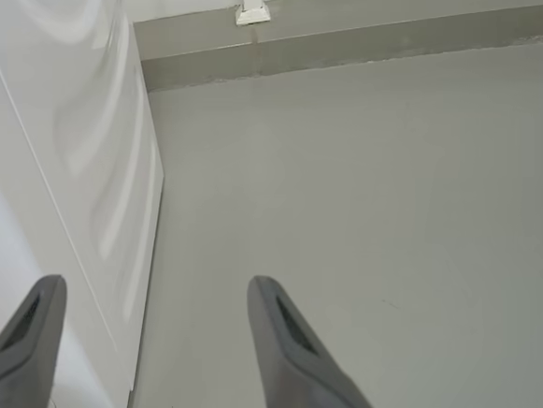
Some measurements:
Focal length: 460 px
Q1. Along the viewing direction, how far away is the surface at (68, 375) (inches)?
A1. It's roughly 13.7 in from the lens.

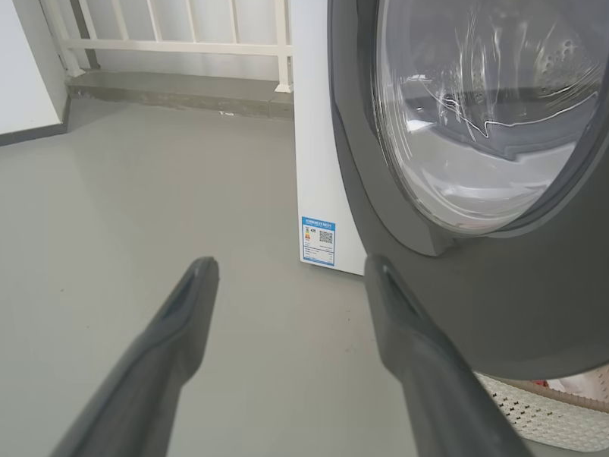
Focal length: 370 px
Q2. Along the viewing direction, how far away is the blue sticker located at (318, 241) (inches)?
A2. It's roughly 26.8 in from the lens.

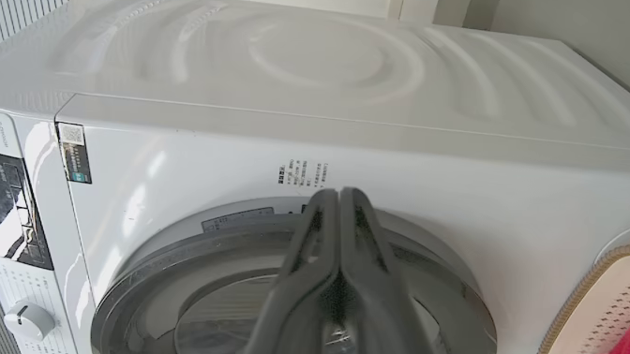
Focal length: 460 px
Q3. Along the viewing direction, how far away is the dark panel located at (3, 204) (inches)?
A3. It's roughly 19.5 in from the lens.

